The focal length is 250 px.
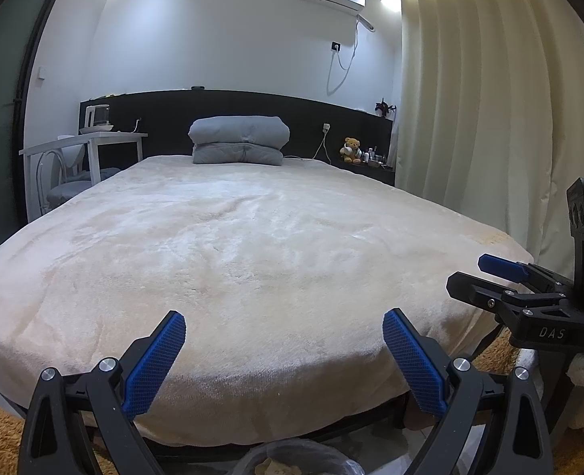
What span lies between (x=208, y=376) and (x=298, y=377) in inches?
3.55

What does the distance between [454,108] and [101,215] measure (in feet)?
7.152

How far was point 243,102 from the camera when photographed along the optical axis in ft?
6.101

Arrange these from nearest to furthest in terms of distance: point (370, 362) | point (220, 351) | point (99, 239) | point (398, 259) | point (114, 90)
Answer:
point (220, 351), point (370, 362), point (99, 239), point (398, 259), point (114, 90)

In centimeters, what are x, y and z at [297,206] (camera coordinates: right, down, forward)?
(1.3, -7.5, 60.5)

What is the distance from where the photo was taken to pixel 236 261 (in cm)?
33.2

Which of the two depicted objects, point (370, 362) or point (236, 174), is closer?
point (370, 362)

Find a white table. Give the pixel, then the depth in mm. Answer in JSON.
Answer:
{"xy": [93, 156], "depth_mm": 862}

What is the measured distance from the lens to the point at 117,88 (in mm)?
1452

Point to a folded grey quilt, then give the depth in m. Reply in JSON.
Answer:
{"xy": [240, 137], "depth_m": 1.536}

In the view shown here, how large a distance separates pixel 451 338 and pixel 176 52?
2.478 meters

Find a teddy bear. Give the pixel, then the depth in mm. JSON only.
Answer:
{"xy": [351, 149], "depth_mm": 2207}

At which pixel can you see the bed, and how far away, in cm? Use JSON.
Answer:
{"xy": [244, 238], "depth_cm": 40.5}

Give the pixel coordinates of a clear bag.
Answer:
(297, 471)

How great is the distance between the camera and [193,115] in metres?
1.767

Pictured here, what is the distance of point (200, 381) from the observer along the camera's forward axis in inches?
7.45

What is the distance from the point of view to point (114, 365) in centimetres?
5.9

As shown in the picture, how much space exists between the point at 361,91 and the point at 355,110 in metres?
0.250

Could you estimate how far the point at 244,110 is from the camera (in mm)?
1884

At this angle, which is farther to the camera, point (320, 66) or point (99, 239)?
point (320, 66)

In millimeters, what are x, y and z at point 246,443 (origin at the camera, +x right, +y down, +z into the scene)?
(-60, 278, 245)

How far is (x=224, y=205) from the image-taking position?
0.536m
